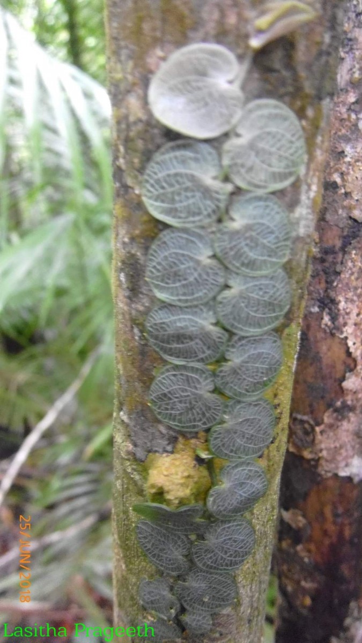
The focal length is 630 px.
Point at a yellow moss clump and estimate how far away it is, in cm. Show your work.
Position in the image: (178, 473)
Edges: (160, 501), (205, 434)
Apparent size = sqrt((205 - 160)^2 + (501 - 434)^2) = 81 px
Actual size: about 3.8 cm
Distance = focal length * actual size / apparent size = 630 * 3.8 / 81 = 29.6 cm
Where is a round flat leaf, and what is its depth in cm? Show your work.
Position in the image: (197, 91)
Edges: (172, 128), (225, 49)
Apparent size = sqrt((225 - 172)^2 + (128 - 49)^2) = 95 px
Actual size: about 3.5 cm
Distance = focal length * actual size / apparent size = 630 * 3.5 / 95 = 23.2 cm
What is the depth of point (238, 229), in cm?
24.4
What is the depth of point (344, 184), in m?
0.352
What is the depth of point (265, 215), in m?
0.244
